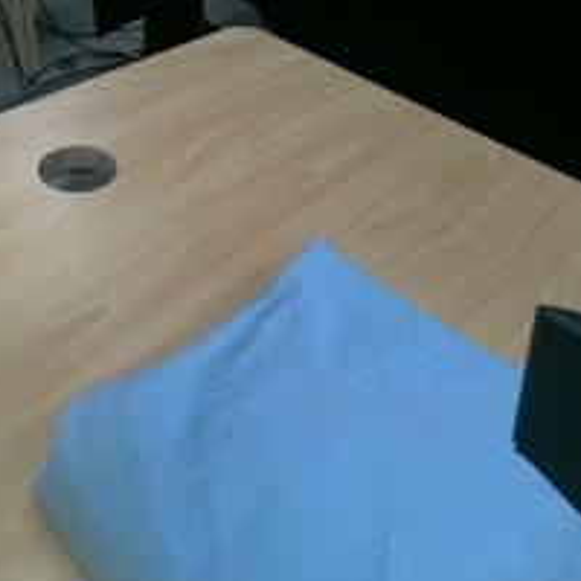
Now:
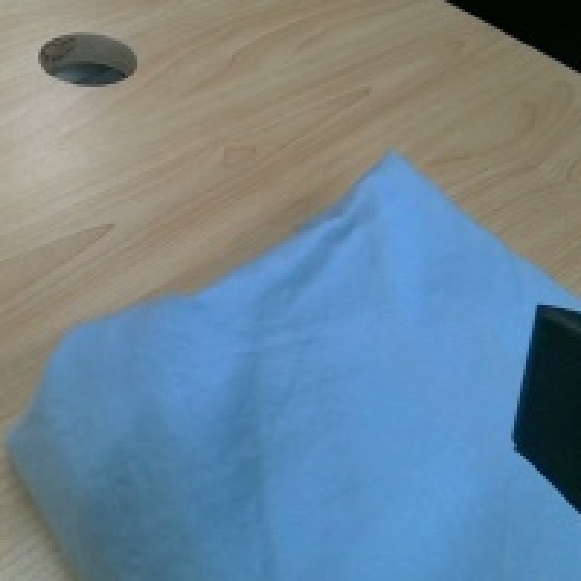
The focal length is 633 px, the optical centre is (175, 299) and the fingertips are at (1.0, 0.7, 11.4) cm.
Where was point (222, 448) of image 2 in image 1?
[181, 474]
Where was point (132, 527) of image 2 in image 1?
[122, 532]
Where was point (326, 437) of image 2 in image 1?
[257, 462]
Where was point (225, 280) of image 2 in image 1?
[180, 354]
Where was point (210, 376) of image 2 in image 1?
[170, 425]
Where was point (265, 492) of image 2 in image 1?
[213, 503]
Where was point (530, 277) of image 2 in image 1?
[429, 329]
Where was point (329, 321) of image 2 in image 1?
[262, 376]
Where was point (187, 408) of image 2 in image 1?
[155, 448]
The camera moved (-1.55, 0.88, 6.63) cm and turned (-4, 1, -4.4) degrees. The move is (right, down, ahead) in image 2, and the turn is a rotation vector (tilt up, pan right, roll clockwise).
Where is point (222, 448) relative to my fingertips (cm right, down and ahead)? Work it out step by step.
In image 1: (181, 474)
Lens distortion: small
Corrected for the turn = (181, 474) rotated by (4, -1, 4.4) degrees = (158, 427)
Disparity in x = 158 − 222 = -64 px
Pixels from centre = 158 − 175 = -17 px
Depth = (focal length × move right − pixels from centre × move ahead) ÷ disparity = (633 × (-1.55) − (-17) × 6.63) ÷ (-64) = (-981.15 − (-112.71)) ÷ (-64) = -868.44 ÷ (-64) = 13.6 cm
Right of the camera = (x − centre x) × depth ÷ focal length = (222 − 175) × 13.6 ÷ 633 = 1.0 cm
Down from the camera = (y − centre y) × depth ÷ focal length = (448 − 299) × 13.6 ÷ 633 = 3.2 cm
From the fingertips = (right, down, depth) − fingertips = (1.0, 3.2, 13.6) − (1.0, 0.7, 11.4) = (0.0, 2.5, 2.2) cm
Would closing now pinch that exact spot? no
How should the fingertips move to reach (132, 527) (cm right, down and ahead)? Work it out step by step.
In image 1: (122, 532)
Lens distortion: small
Corrected for the turn = (122, 532) rotated by (4, -1, 4.4) degrees = (96, 478)
Disparity in y = 478 − 527 = -49 px
Pixels from centre = 478 − 299 = 179 px
Depth = (focal length × move down − pixels from centre × move ahead) ÷ disparity = (633 × 0.88 − 179 × 6.63) ÷ (-49) = (557.04 − 1186.77) ÷ (-49) = -629.73 ÷ (-49) = 12.9 cm
Right of the camera = (x − centre x) × depth ÷ focal length = (132 − 175) × 12.9 ÷ 633 = -0.9 cm
Down from the camera = (y − centre y) × depth ÷ focal length = (527 − 299) × 12.9 ÷ 633 = 4.6 cm
From the fingertips = (right, down, depth) − fingertips = (-0.9, 4.6, 12.9) − (1.0, 0.7, 11.4) = (-1.9, 3.9, 1.5) cm
Would closing now pinch that exact spot? no
